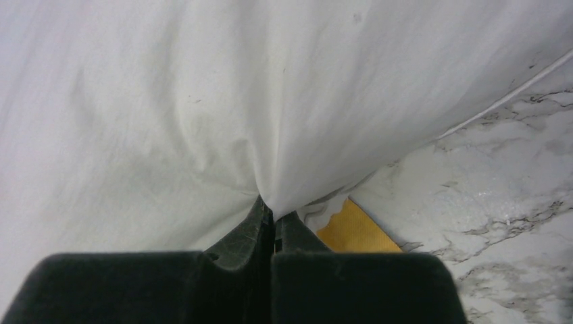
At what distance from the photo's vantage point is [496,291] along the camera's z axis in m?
0.281

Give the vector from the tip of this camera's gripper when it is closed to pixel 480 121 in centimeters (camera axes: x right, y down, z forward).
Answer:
(18.7, -5.9, 12.5)

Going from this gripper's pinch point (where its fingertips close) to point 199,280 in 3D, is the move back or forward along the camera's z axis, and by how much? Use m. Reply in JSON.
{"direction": "back", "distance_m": 0.115}

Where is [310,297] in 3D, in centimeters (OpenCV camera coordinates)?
(0.2, 1.4, 3.0)

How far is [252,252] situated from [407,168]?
260mm

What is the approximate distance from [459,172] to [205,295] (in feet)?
1.000

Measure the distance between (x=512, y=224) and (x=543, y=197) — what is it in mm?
35

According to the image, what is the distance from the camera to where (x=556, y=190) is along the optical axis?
0.848 feet

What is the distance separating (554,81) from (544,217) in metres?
0.121

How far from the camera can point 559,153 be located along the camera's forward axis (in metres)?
0.255

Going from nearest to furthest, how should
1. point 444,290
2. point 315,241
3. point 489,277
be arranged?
1. point 444,290
2. point 315,241
3. point 489,277

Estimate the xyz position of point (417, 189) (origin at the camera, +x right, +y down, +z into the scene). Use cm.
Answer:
(13.2, 2.6, 29.8)

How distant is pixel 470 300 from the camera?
0.290m

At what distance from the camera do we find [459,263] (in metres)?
0.290

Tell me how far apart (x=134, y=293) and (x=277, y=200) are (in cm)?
8.9

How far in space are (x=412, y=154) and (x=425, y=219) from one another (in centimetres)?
6.8

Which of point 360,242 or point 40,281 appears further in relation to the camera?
point 360,242

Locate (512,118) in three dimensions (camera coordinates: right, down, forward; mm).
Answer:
(206, -42, 265)

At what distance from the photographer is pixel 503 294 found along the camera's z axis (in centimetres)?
27.9

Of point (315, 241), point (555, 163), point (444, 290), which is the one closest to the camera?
point (444, 290)

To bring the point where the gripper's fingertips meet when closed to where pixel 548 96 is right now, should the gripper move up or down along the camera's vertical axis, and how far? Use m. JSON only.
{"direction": "up", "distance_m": 0.078}

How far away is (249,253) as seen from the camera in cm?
7.5

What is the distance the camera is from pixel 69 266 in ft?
0.108

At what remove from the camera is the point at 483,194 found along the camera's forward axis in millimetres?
278

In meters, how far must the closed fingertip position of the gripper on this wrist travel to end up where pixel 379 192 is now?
0.192

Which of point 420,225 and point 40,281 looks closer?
point 40,281

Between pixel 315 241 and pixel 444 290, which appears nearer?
pixel 444 290
